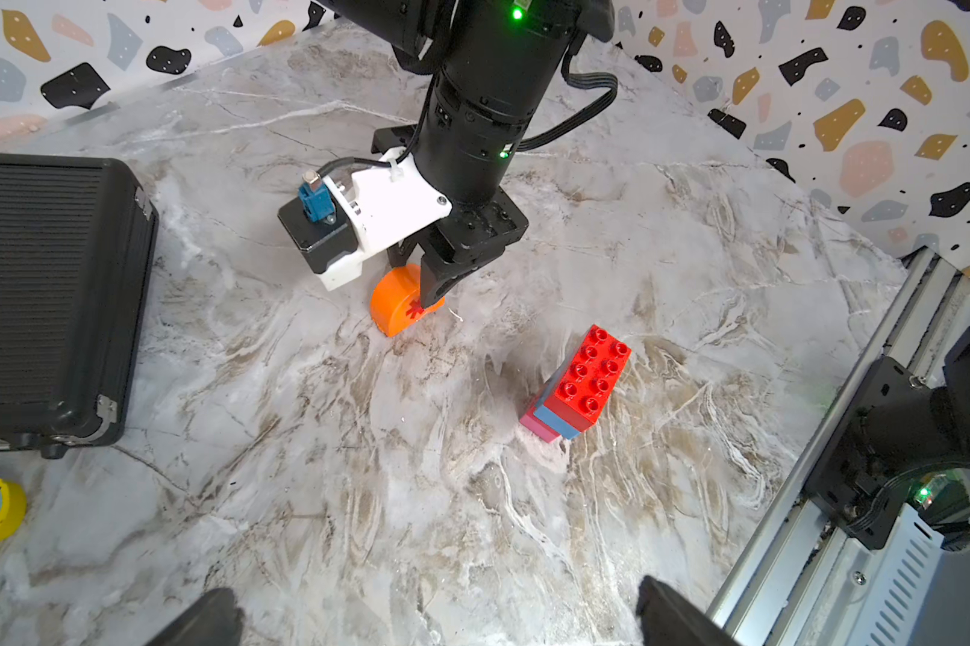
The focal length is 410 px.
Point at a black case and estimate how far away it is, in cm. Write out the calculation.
Position in the image: (9, 244)
Edge pixels: (10, 448), (12, 154)
Size in pixels = √((12 − 10)² + (448 − 154)²) = 294 px
True size ≈ 20.7 cm
Distance = focal length × true size ÷ size in pixels = 410 × 20.7 ÷ 294 = 28.9 cm
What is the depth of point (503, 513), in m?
0.32
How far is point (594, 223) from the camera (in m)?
0.46
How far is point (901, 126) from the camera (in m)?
0.48
